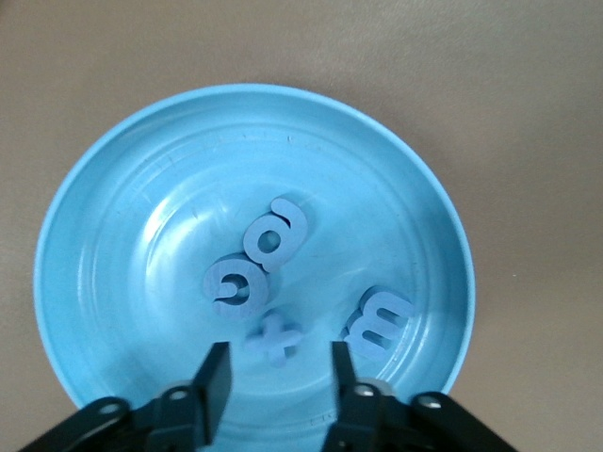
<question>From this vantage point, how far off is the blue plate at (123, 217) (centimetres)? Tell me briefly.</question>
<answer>16.8 cm, roughly.</answer>
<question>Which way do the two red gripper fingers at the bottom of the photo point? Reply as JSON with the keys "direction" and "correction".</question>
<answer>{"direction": "up, toward the dish", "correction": "the gripper fingers are black, not red"}</answer>
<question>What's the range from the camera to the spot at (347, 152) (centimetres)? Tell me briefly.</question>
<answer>Close to 16.3 cm.</answer>
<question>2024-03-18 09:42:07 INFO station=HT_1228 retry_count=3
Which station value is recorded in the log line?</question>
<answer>HT_1228</answer>
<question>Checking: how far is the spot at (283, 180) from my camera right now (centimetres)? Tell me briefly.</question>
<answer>Estimated at 17.1 cm.</answer>
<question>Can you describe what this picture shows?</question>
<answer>A black two-fingered gripper reaches over a round blue dish holding a few small blue character-shaped pieces, on a plain brownish surface.</answer>
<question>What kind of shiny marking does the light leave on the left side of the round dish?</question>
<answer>Pale, curved glare streaks</answer>
